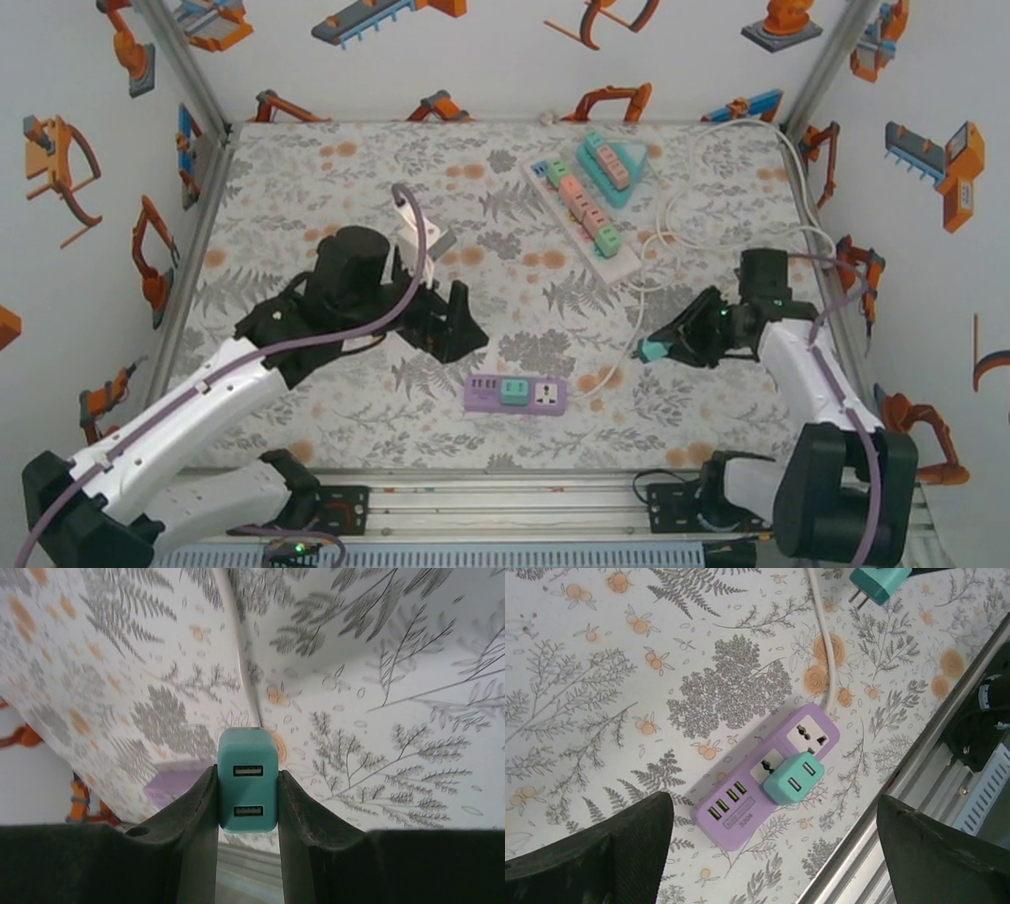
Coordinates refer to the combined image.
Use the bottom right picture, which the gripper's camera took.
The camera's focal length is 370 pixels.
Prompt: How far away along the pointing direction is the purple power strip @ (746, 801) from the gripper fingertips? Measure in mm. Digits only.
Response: 94

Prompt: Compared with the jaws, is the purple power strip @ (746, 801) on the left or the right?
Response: left

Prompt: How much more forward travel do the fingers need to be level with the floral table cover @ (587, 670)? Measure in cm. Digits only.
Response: 17.6

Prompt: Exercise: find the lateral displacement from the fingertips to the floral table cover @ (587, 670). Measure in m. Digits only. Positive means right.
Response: -0.163

